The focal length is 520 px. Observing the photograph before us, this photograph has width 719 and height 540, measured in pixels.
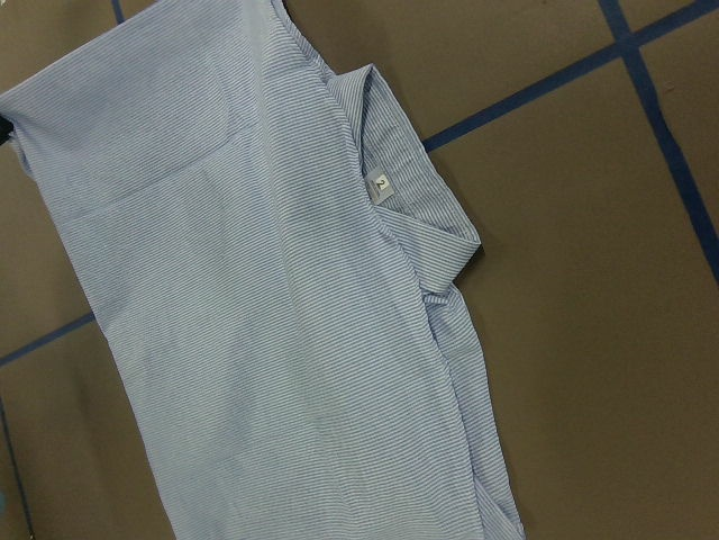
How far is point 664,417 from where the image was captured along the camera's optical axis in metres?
0.325

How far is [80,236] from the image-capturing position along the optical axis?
56.6 centimetres

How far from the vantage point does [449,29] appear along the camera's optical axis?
378 mm

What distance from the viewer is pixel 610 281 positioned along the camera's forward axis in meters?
0.336

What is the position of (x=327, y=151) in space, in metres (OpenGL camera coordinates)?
(-0.027, 0.093, -0.415)

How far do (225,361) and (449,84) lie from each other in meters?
0.305

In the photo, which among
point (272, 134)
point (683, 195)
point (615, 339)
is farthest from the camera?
point (272, 134)

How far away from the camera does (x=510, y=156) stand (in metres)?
0.362

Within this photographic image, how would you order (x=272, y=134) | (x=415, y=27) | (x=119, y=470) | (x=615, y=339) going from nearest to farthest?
(x=615, y=339) → (x=415, y=27) → (x=272, y=134) → (x=119, y=470)

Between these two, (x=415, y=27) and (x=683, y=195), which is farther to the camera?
(x=415, y=27)

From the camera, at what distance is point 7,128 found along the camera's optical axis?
21.40 inches

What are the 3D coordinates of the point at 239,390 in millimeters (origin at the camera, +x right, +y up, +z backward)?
(-109, -111, -469)

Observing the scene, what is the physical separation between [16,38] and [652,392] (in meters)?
0.754

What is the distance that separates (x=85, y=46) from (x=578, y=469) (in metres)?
0.565

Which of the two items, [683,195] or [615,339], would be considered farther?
[615,339]

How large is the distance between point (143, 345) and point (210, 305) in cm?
10.1

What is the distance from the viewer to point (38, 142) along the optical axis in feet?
1.812

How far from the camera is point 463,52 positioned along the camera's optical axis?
374 millimetres

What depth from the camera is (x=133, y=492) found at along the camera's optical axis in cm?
55.3

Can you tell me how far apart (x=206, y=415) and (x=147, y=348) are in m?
0.101

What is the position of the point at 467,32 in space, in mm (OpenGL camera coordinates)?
(77, 169, -372)

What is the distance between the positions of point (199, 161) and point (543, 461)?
1.275 feet

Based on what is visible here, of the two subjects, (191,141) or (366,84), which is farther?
(191,141)
